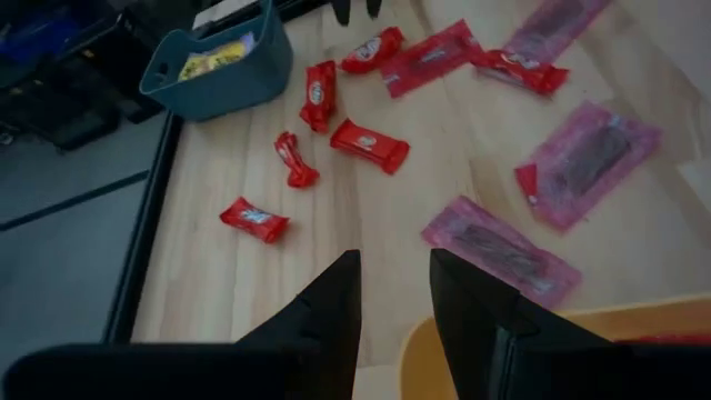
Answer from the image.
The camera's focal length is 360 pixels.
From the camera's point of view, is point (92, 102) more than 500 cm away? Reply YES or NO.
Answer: NO
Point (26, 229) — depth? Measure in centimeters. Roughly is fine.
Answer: ~225 cm
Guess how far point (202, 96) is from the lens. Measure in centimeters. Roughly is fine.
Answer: ~48 cm
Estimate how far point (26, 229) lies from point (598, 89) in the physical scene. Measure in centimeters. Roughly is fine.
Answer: ~303 cm
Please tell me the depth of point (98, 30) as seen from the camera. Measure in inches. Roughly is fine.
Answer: ~78 in
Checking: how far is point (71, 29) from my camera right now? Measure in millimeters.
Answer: ~2383 mm
